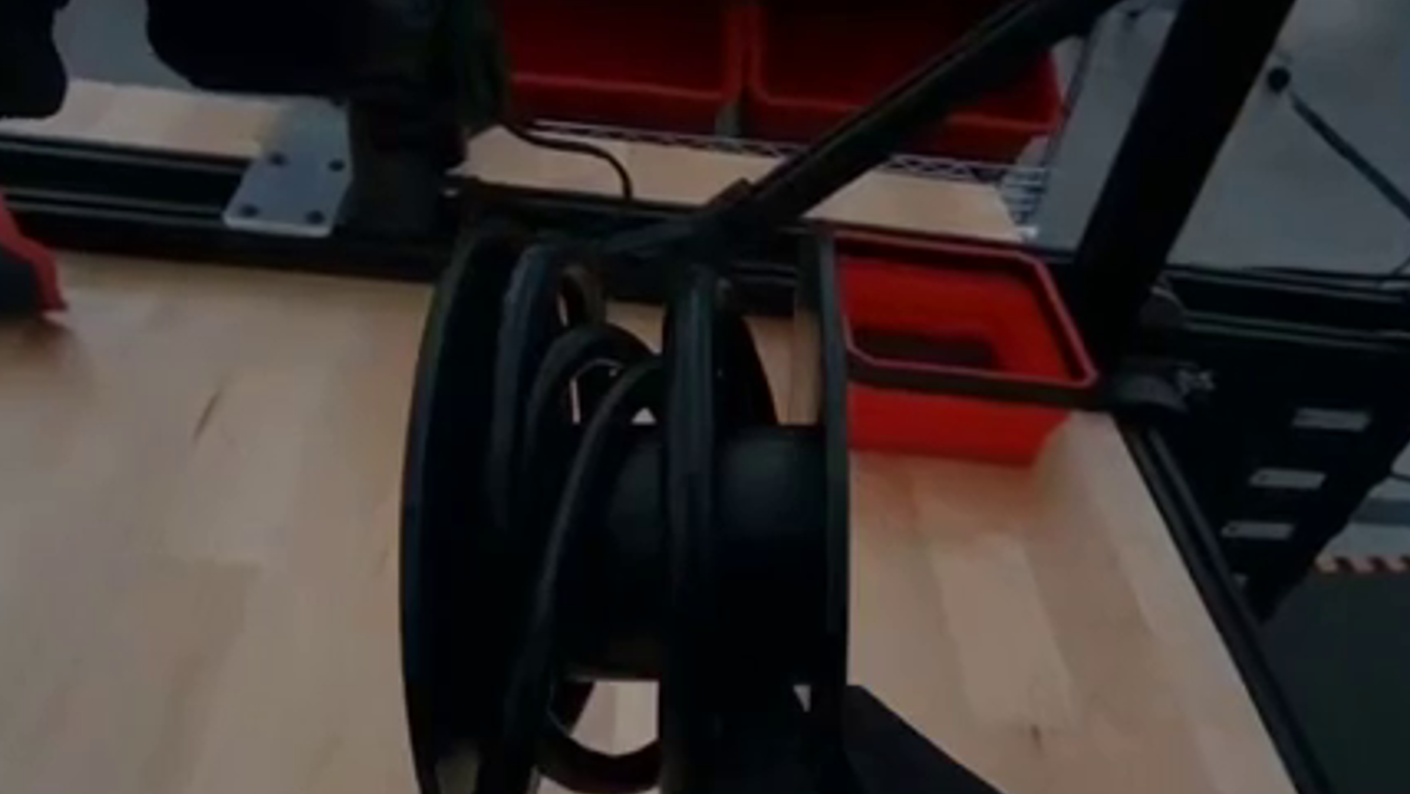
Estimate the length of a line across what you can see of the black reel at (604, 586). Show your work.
Actual size ~ 4.5 cm
Edge pixels: (403, 586), (845, 586)
Size in the image = 845 - 403 = 442 px
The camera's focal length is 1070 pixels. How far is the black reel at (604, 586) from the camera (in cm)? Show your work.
Distance from the camera = focal length * actual size / size in the image = 1070 * 4.5 / 442 = 10.9 cm
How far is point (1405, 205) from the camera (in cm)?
278.8
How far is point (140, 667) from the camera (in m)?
0.350
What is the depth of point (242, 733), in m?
0.337
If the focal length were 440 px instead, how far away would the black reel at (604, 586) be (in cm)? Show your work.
Distance from the camera = focal length * actual size / size in the image = 440 * 4.5 / 442 = 4.5 cm
